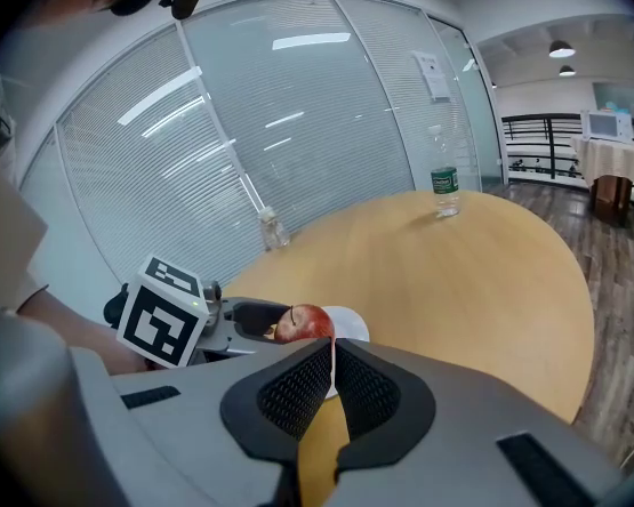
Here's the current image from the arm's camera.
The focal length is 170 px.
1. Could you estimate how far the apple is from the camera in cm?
It's roughly 19.5 cm from the lens.
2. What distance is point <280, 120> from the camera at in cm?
It's 80.2 cm away.
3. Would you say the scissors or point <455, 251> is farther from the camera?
I can't see the scissors here.
